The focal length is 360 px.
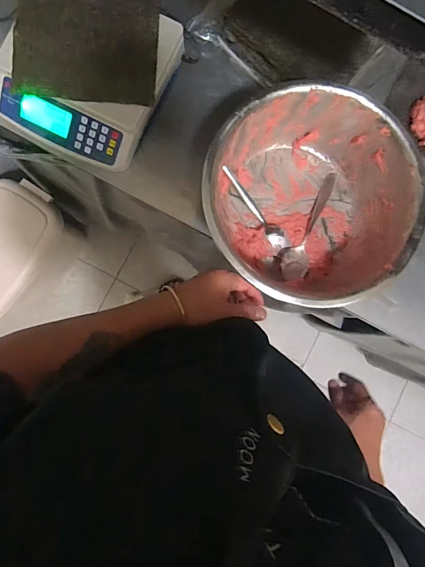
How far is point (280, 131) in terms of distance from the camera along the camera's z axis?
533mm

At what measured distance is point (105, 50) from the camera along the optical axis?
0.473m

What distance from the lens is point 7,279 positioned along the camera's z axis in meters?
0.908

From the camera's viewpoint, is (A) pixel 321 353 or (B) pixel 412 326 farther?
(A) pixel 321 353

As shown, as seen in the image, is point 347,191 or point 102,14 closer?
point 102,14

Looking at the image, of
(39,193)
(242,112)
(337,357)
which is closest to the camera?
(242,112)

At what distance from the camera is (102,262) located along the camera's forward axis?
4.300 feet

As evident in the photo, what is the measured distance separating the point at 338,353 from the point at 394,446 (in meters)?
0.417

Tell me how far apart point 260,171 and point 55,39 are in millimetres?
347

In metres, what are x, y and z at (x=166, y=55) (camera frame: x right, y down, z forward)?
(-0.066, -0.331, 0.490)

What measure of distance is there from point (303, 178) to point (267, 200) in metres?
0.071

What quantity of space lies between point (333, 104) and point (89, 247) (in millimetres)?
1054

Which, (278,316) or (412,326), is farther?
(278,316)

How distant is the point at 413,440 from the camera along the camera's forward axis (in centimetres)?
145.4

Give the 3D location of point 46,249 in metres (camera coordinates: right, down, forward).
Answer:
(-0.438, -0.094, 0.933)

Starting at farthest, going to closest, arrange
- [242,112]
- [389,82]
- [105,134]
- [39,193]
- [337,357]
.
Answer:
[337,357] → [39,193] → [389,82] → [105,134] → [242,112]

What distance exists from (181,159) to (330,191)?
0.245m

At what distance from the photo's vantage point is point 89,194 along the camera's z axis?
0.861m

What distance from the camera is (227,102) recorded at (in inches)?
21.57

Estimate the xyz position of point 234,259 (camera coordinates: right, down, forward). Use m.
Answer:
(0.027, -0.032, 0.446)

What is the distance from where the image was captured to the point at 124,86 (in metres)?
0.482

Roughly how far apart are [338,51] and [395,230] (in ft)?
0.900

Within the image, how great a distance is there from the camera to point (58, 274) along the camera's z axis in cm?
127.5
